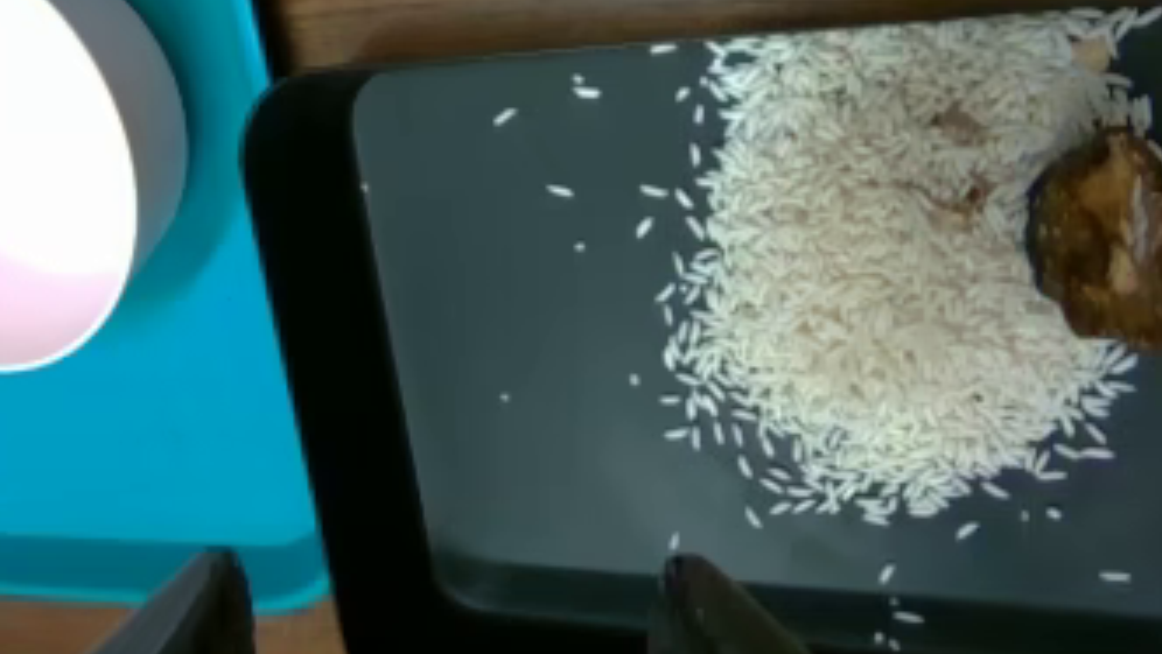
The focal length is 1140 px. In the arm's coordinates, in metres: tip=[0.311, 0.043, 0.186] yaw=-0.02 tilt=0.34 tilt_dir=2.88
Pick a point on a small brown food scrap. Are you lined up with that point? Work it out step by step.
Small brown food scrap: pixel (1111, 232)
Spot straight below the gripper: (715, 84)
Gap right in the picture: about 0.082 m
Gap up in the picture: about -0.017 m
Picture right, in the arm's axes = (cos(yaw), sin(yaw)) = (cos(-0.02), sin(-0.02)) = (1.000, -0.020)
Picture up, in the arm's axes = (-sin(yaw), cos(yaw)) = (0.020, 1.000)
Move = gap right * picture right + gap up * picture up = 0.082 * (1.000, -0.020) + (-0.017) * (0.020, 1.000) = (0.082, -0.019) m
New position = tip + move = (0.311, 0.043) + (0.082, -0.019) = (0.393, 0.024) m
Length of the move = sqrt(0.082^2 + (-0.019)^2) = 0.084 m
Lined up (within 0.02 m)? 0.084 >= 0.02, so no
